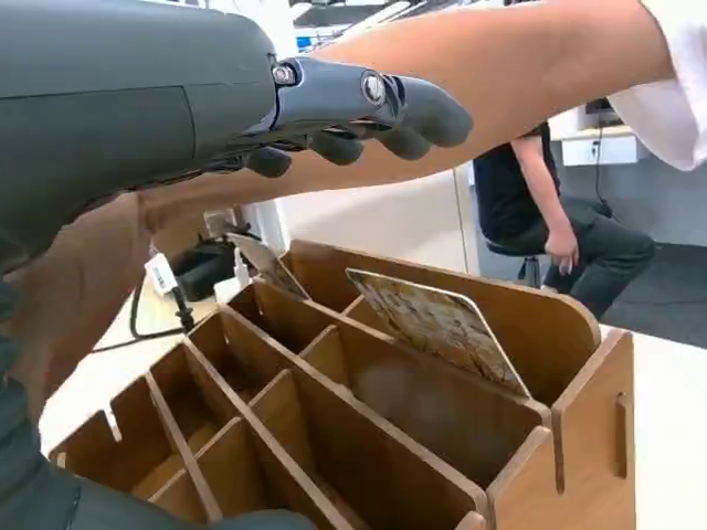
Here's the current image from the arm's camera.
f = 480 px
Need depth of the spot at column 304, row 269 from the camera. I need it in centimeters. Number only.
26.7
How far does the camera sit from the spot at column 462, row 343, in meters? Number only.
0.125
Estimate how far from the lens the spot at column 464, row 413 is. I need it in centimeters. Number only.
14.1
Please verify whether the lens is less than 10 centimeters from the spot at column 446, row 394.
nope
